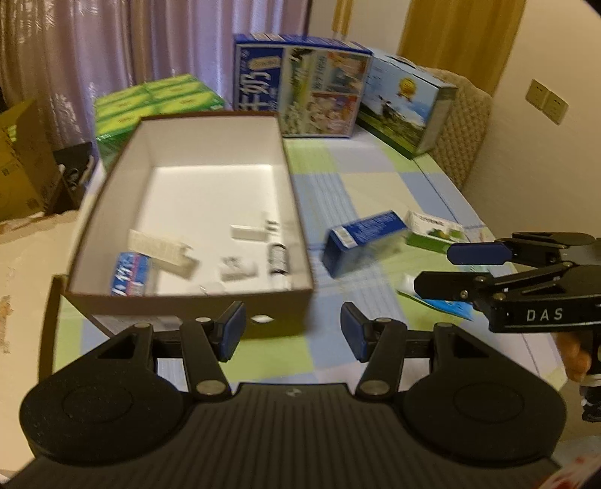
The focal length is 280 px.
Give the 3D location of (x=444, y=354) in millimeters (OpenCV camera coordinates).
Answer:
(45, 34, 69)

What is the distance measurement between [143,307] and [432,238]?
16.90 inches

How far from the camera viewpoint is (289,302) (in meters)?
0.252

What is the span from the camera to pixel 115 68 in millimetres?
1048

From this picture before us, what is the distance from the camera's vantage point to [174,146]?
46.7 centimetres

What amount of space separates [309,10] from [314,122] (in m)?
1.017

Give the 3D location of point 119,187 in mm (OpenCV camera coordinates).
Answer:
(-253, -75, 344)

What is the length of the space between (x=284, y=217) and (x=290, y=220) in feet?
0.133

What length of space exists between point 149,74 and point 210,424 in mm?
1548

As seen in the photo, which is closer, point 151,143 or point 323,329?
point 323,329

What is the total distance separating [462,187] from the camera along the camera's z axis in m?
1.071

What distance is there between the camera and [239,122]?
17.89 inches

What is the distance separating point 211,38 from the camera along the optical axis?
1110 millimetres

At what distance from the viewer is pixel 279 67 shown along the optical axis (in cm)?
46.9

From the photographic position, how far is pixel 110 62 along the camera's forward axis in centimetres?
100.8

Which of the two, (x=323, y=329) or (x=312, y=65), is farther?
(x=312, y=65)

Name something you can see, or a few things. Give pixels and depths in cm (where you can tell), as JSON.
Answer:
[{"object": "white blister strip", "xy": [158, 246], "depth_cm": 33.2}, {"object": "white charger", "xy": [250, 231], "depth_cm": 40.4}, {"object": "blue carton", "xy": [363, 237], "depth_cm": 36.6}, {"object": "green-white carton", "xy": [436, 230], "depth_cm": 44.4}, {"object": "socket", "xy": [548, 103]}, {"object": "blue packet", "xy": [130, 277], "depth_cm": 31.2}]

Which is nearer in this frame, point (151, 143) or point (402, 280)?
point (402, 280)
